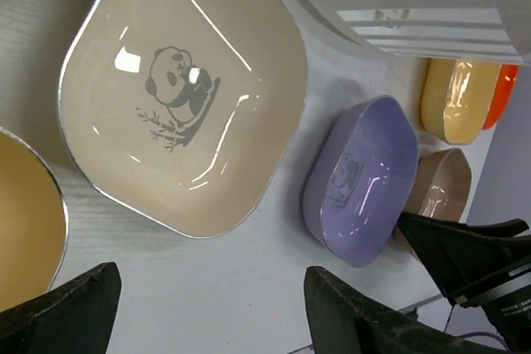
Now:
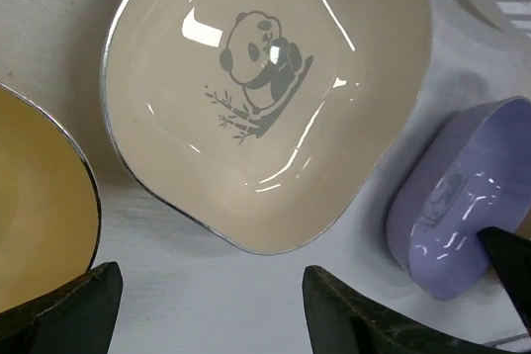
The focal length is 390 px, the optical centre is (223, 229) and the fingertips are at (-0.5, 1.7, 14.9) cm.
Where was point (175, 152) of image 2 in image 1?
[119, 163]
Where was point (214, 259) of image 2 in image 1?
[162, 251]
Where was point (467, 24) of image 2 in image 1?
[337, 43]
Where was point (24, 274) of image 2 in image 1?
[5, 276]
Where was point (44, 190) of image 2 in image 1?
[17, 202]
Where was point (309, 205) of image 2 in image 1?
[233, 195]
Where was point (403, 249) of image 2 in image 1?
[319, 228]
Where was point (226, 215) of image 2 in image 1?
[167, 211]
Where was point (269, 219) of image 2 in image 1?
[203, 210]
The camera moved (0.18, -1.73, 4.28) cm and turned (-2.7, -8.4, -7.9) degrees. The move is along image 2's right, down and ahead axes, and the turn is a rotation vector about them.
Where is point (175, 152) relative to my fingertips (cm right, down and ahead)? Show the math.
Same point in image 1: (119, 163)
Lens distortion: small
Corrected for the turn = (119, 163) rotated by (2.7, 8.4, 7.9) degrees = (189, 136)
Parallax in y = 136 - 152 = -16 px
Pixels from centre = 136 - 229 = -93 px
Depth = (focal length × move down - pixels from centre × move ahead) / parallax = (390 × (-1.73) - (-93) × 4.28) / (-16) = (-674.7 - (-398.04)) / (-16) = -276.66 / (-16) = 17.3 cm
Right of the camera = (x - centre x) × depth / focal length = (175 - 223) × 17.3 / 390 = -2.1 cm
Down from the camera = (y - centre y) × depth / focal length = (152 - 229) × 17.3 / 390 = -3.4 cm
From the fingertips = (right, down, depth) - fingertips = (-2.1, -3.4, 17.3) - (-0.5, 1.7, 14.9) = (-1.6, -5.1, 2.4) cm
Would the fingertips close on that exact spot? no
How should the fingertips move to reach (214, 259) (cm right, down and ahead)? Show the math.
Same point in image 1: (162, 251)
Lens distortion: small
Corrected for the turn = (162, 251) rotated by (2.7, 8.4, 7.9) degrees = (218, 228)
Parallax in y = 228 - 259 = -31 px
Pixels from centre = 228 - 229 = -1 px
Depth = (focal length × move down - pixels from centre × move ahead) / parallax = (390 × (-1.73) - (-1) × 4.28) / (-31) = (-674.7 - (-4.28)) / (-31) = -670.42 / (-31) = 21.6 cm
Right of the camera = (x - centre x) × depth / focal length = (214 - 223) × 21.6 / 390 = -0.5 cm
Down from the camera = (y - centre y) × depth / focal length = (259 - 229) × 21.6 / 390 = 1.7 cm
From the fingertips = (right, down, depth) - fingertips = (-0.5, 1.7, 21.6) - (-0.5, 1.7, 14.9) = (0.0, 0.0, 6.7) cm
Would the fingertips close on that exact spot? no
